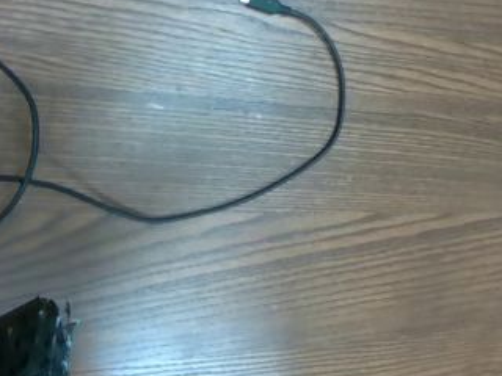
| the small plug at (256, 0) ahead of fingertips along the gripper's axis | 0.343 m |
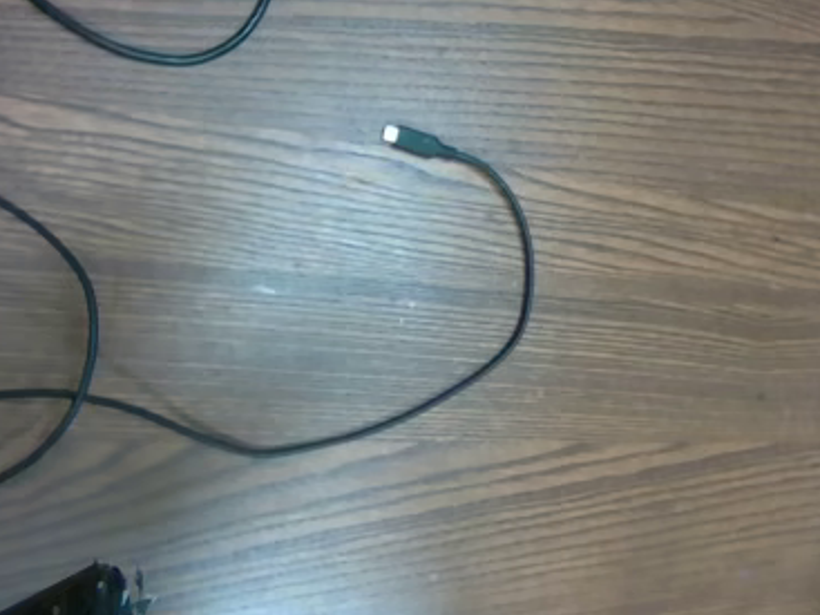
| the small plug at (407, 139) ahead of fingertips along the gripper's axis | 0.343 m |
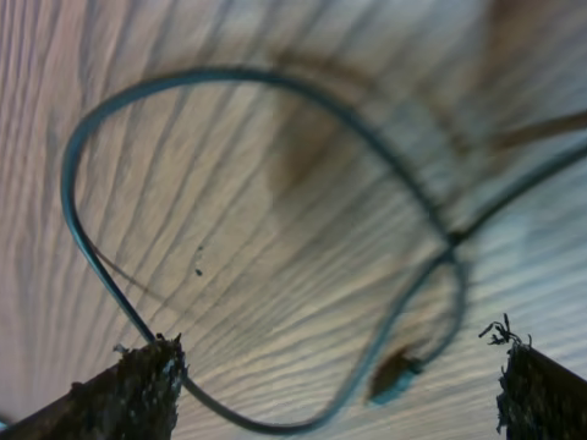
| the small plug ahead of fingertips along the gripper's axis | 0.063 m |
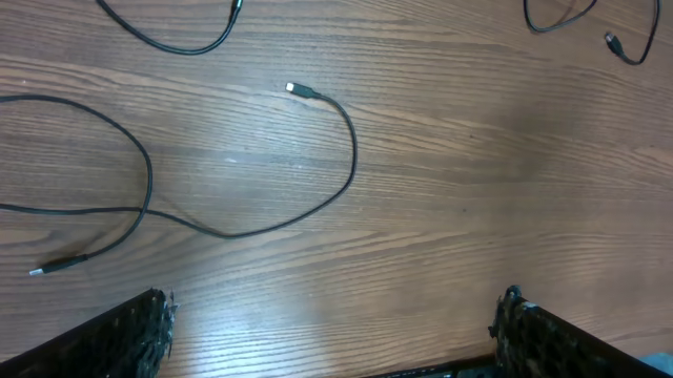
| the small plug at (296, 88) ahead of fingertips along the gripper's axis | 0.337 m |
